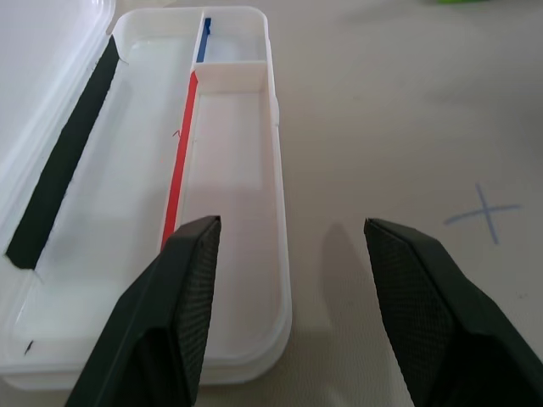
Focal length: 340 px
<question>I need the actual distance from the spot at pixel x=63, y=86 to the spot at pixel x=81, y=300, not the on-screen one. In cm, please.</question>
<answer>9.9 centimeters</answer>
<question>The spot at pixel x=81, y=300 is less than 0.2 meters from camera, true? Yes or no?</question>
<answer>Yes</answer>
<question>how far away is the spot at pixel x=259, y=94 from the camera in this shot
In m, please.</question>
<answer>0.181 meters</answer>
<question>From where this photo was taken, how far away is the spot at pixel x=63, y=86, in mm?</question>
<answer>152 millimeters</answer>
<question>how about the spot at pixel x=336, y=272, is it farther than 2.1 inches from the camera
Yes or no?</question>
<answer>Yes</answer>
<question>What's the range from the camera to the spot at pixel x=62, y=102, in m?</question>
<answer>0.149 meters</answer>
